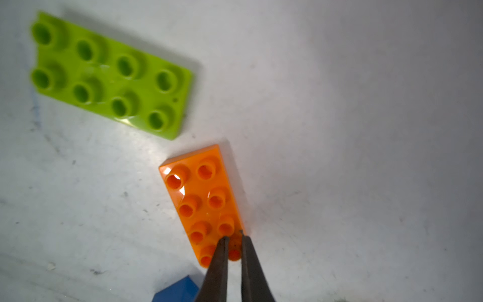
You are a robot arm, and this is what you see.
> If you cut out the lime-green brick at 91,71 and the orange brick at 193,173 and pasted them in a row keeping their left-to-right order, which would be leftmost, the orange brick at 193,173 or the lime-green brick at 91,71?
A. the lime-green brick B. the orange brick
A.
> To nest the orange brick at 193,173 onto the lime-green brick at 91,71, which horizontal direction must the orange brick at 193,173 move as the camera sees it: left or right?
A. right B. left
B.
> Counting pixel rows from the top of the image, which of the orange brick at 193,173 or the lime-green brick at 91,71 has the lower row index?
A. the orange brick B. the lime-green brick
B.
